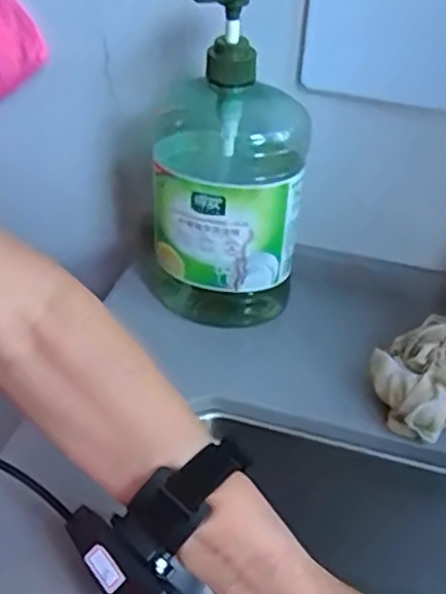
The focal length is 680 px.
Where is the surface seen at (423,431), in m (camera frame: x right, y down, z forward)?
(0.145, 0.097, 0.492)

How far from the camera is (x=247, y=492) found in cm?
36.3

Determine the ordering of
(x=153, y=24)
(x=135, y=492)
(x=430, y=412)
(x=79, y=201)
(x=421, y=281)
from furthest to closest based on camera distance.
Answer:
(x=79, y=201), (x=421, y=281), (x=153, y=24), (x=430, y=412), (x=135, y=492)

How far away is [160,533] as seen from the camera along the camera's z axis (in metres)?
0.361

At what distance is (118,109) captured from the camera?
60.7 cm

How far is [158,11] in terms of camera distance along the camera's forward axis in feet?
1.783

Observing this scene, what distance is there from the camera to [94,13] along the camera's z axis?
0.567 m

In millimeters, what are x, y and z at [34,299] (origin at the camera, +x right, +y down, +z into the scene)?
(-102, 1, 368)

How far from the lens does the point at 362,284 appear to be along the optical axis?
61.4cm

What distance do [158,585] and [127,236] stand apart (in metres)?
0.375

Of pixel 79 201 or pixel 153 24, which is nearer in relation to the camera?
pixel 153 24

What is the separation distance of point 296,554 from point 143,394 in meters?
0.115

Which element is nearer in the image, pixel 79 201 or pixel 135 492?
pixel 135 492

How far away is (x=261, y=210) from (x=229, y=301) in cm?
10.0

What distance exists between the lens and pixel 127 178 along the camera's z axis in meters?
0.636

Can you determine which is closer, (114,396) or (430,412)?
(114,396)

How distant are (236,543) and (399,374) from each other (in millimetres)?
212

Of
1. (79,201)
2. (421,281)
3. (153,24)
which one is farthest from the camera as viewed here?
(79,201)

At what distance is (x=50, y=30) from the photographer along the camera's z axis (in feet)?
1.951

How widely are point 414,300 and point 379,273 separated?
0.039 m

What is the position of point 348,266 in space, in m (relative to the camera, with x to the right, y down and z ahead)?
(0.115, -0.028, 0.619)

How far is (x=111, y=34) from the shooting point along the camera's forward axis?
0.569m

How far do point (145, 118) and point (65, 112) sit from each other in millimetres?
92
